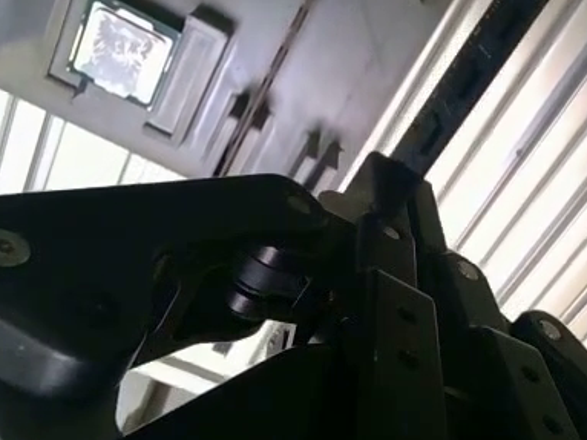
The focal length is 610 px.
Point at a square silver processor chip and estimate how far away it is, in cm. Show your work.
Position in the image: (123, 49)
Edges: (79, 31), (166, 69)
Apparent size = sqrt((166 - 79)**2 + (69 - 31)**2) = 95 px
True size ~ 3.6 cm
Depth = focal length * true size / apparent size = 610 * 3.6 / 95 = 23.1 cm
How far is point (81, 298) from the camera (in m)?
0.072
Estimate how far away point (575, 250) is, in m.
0.311
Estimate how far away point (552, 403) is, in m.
0.086
